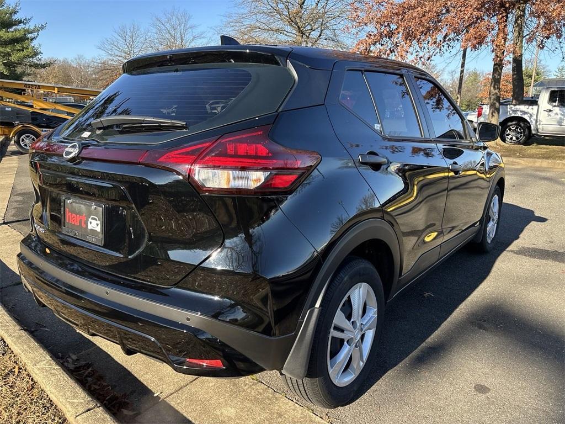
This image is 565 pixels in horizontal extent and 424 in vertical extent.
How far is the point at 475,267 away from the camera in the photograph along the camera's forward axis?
4.24m

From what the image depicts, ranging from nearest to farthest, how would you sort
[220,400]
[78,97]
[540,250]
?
[220,400], [540,250], [78,97]

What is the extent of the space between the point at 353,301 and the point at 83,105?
15.6m

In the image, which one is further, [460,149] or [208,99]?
[460,149]

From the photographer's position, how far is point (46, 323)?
3.07 meters

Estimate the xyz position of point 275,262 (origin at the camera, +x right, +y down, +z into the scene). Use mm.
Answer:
(-27, 197, 1648)

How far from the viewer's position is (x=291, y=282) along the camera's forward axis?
1.70 metres

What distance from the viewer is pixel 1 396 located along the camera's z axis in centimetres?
221

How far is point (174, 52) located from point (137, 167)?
2.98ft

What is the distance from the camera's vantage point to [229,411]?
2.20 m

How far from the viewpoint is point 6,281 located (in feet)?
12.2

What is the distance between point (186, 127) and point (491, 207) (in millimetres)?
3770

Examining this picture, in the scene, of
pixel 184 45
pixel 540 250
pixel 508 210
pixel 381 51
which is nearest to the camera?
pixel 540 250

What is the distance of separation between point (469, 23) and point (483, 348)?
1085 centimetres

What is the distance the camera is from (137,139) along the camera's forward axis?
1836 millimetres

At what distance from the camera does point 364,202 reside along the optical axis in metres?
2.09

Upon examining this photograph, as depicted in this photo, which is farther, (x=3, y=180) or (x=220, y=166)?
(x=3, y=180)

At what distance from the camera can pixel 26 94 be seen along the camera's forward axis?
46.4ft

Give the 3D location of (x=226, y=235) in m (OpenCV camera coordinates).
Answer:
(-0.22, 0.09, 1.65)

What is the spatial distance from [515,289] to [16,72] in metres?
43.0

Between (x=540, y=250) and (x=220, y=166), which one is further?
(x=540, y=250)

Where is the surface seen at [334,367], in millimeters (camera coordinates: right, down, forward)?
(255, 766, 2088)

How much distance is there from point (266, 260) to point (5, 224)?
5215mm
